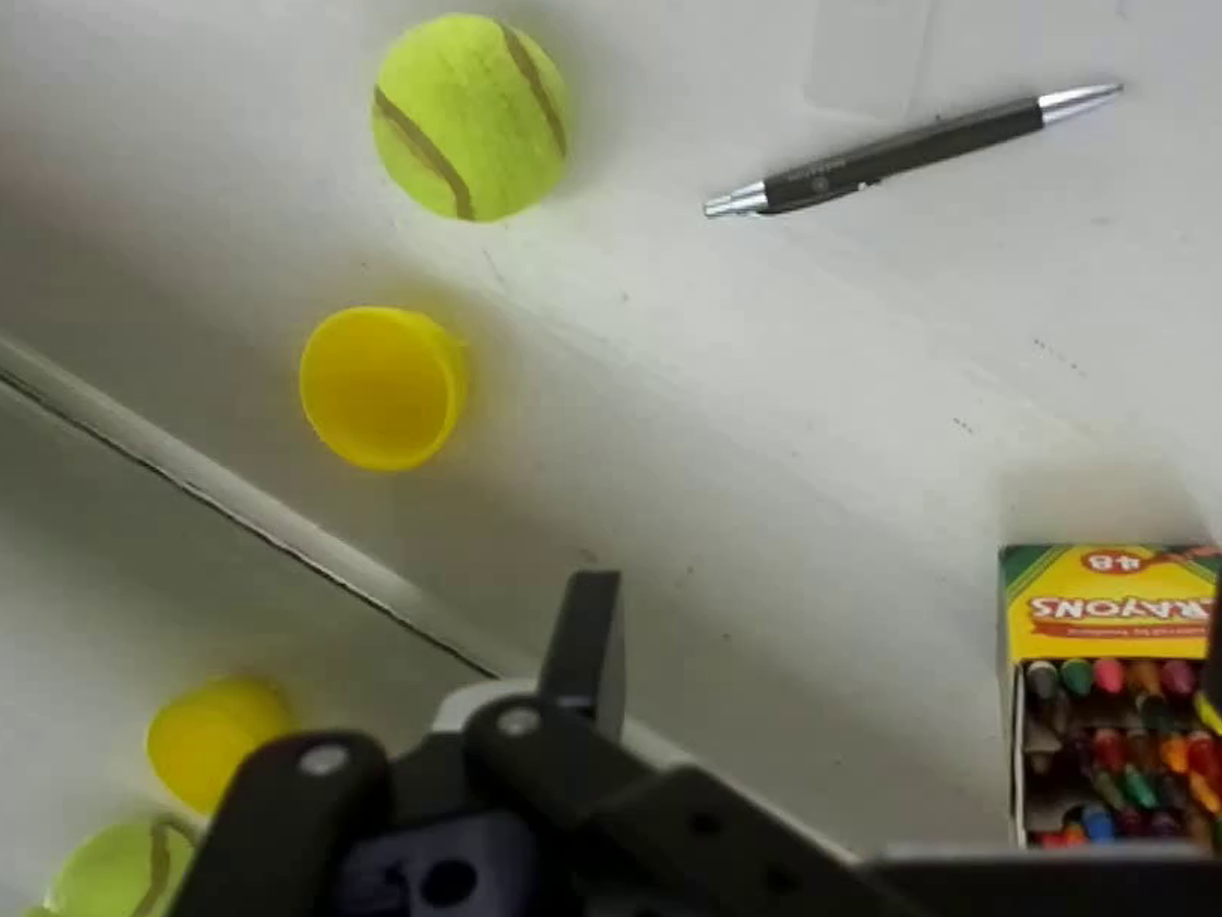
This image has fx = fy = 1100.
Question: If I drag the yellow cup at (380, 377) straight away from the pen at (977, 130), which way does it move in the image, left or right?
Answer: left

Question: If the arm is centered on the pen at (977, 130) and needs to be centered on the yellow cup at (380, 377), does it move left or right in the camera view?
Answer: left

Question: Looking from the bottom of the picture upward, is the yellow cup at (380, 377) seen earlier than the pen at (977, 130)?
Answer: yes

